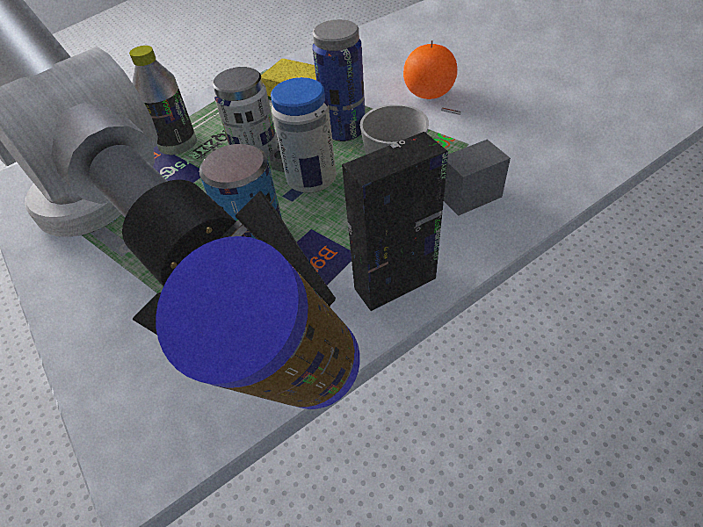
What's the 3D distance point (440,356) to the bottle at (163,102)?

Approximately 0.844 metres.

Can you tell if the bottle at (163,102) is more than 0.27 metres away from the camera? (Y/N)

Y

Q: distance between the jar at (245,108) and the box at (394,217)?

It's about 0.309 metres.

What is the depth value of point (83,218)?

Its depth is about 0.613 metres.

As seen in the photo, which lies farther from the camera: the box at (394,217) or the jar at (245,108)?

That's the jar.

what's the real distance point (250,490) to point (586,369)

approx 0.806 metres

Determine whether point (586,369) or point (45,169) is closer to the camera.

Point (45,169) is closest.

